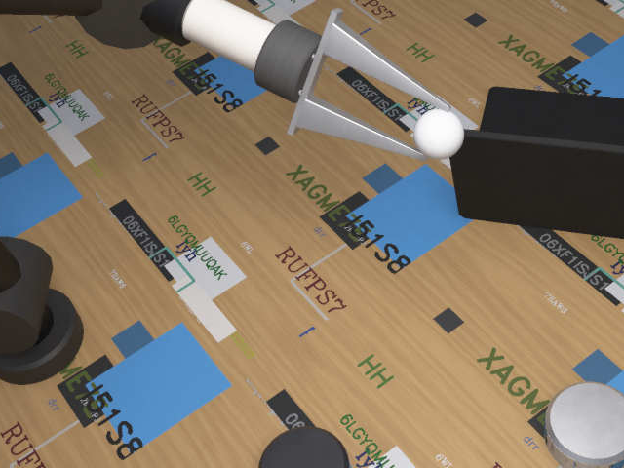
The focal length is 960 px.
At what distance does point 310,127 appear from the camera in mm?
842

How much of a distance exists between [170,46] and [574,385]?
751mm

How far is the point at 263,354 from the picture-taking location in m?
1.013

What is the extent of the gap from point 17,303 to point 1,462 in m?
0.165

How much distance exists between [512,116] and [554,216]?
0.601 feet

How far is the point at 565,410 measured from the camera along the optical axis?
0.887 meters

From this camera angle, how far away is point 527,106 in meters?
1.170

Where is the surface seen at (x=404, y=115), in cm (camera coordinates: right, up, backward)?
(11.5, 14.8, -120.6)

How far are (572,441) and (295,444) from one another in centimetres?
25.4

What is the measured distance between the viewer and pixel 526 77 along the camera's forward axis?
121.9 centimetres

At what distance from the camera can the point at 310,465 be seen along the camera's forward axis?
0.888 meters

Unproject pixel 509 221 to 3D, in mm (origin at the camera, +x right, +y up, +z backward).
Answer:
(220, 14, -1070)

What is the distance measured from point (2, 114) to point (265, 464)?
0.671m

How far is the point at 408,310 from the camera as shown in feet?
3.354

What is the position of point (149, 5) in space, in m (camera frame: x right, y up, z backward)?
(-0.140, 0.197, -0.834)

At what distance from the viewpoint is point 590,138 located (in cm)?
112.4

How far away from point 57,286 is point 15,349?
134 millimetres

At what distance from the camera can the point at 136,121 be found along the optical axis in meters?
1.265
